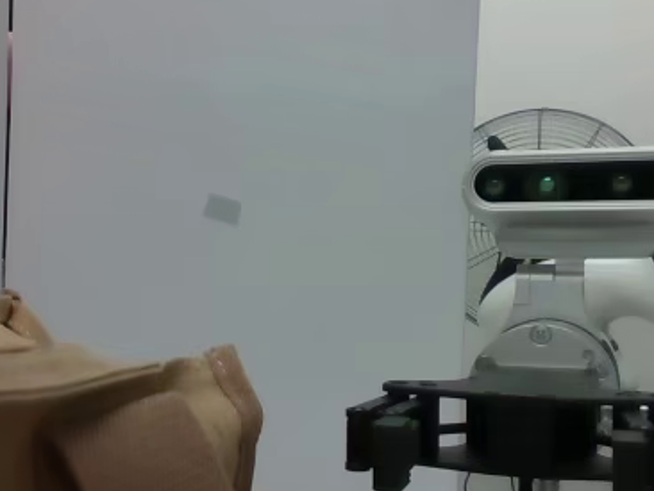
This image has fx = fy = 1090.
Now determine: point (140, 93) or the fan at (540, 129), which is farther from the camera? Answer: the fan at (540, 129)
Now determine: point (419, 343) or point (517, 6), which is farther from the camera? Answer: point (517, 6)
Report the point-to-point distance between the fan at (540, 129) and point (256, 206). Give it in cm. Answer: about 193.9 centimeters
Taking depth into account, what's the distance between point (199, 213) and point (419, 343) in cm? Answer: about 21.0 centimeters
